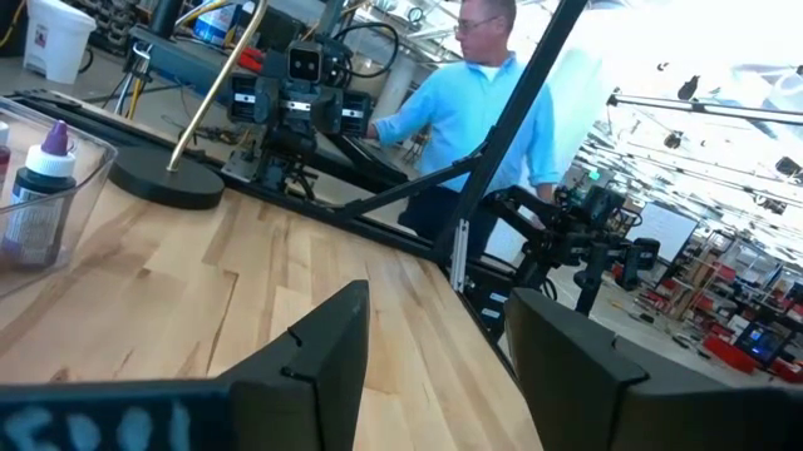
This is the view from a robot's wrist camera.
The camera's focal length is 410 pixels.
fingertips to the small dark food coloring bottle seen at x=31, y=239: 31.9 cm.
